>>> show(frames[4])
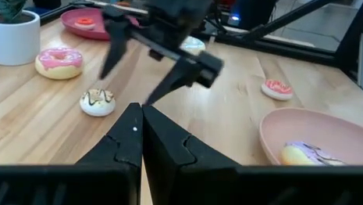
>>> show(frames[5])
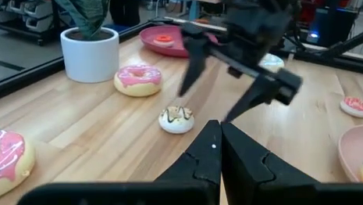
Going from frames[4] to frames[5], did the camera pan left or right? left
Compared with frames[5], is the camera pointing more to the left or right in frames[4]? right
